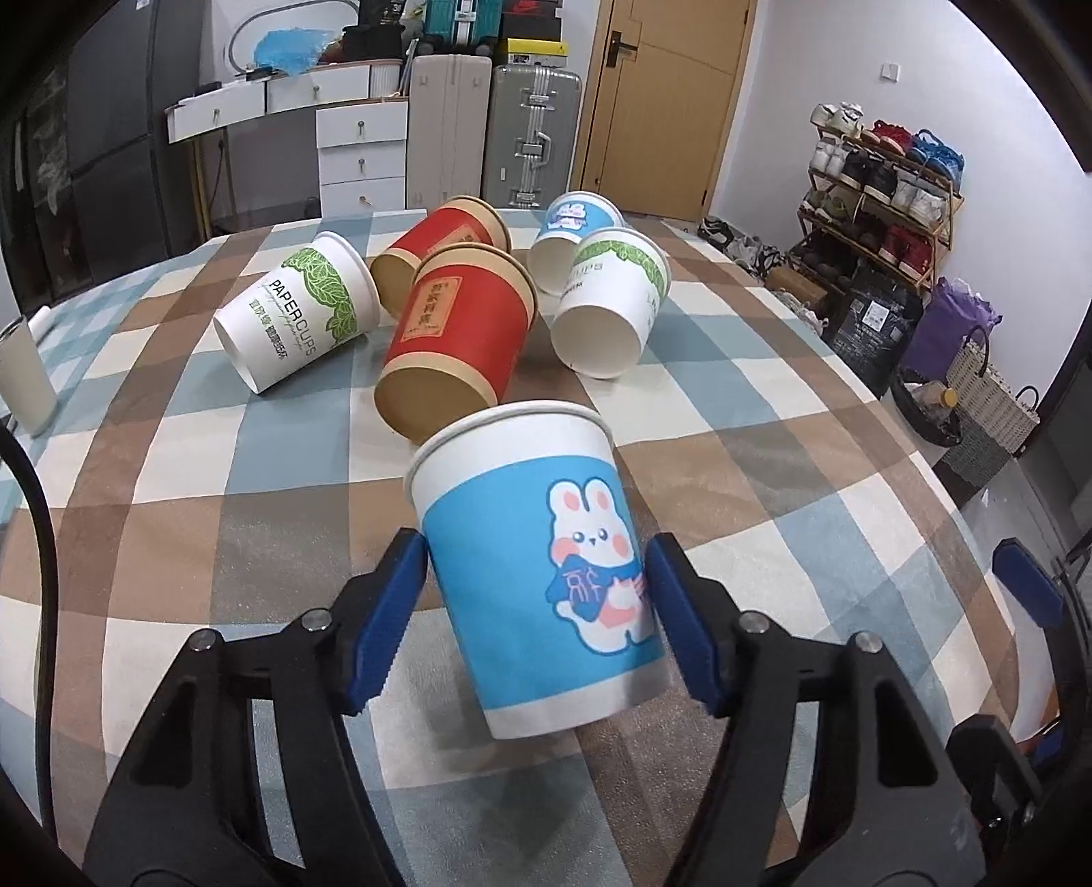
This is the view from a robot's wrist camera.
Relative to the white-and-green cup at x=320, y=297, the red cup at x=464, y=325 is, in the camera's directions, 4 inches right, 1 inch down and 1 inch back.
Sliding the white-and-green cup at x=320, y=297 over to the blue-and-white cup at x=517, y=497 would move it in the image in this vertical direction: down.
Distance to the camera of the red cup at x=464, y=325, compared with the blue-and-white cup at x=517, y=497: farther.
